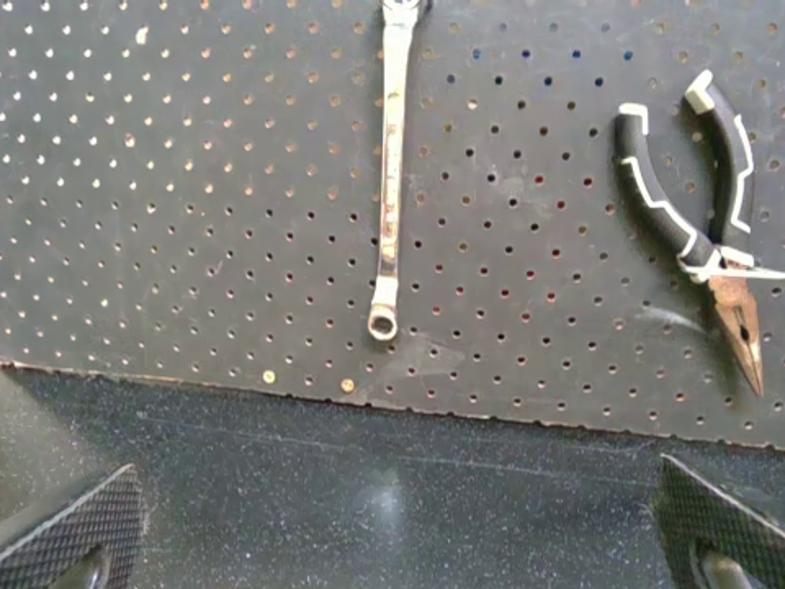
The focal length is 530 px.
fingertip aim correction toward the pegboard near (177, 116): 5.5in to the left / 1.1in up
distance from fingertips to the wrench near (394, 31): 9.9in
fingertip distance (the pliers near (718, 262)): 10.2in
fingertip approach offset of the pegboard near (177, 116): 9.9in
